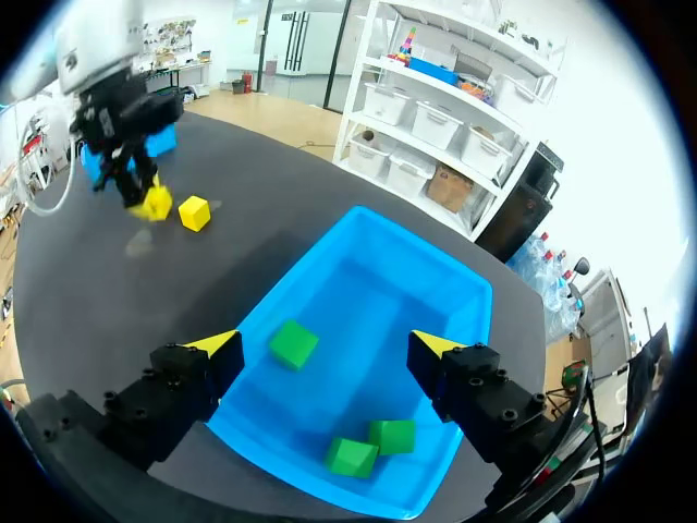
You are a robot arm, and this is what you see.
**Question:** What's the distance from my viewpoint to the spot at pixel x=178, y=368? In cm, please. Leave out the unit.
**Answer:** 5.7

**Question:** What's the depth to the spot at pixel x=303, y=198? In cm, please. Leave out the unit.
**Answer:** 33.3

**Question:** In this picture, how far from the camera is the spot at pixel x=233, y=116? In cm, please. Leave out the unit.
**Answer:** 223.9

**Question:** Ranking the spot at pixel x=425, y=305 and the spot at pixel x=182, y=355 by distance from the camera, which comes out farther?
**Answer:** spot at pixel x=425, y=305

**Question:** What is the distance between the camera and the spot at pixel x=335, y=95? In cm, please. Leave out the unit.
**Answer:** 264.8

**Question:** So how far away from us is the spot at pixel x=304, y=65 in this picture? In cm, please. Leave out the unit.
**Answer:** 244.2

